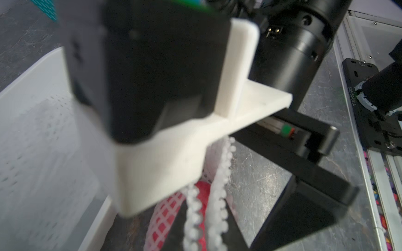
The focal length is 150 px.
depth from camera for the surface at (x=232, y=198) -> Estimated at 0.204 m.
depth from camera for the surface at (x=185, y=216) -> Estimated at 0.076 m.
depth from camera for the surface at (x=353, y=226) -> Estimated at 0.203 m.
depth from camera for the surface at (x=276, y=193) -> Estimated at 0.212 m.
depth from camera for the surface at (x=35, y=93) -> Estimated at 0.192 m.
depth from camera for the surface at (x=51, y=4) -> Estimated at 0.247 m.
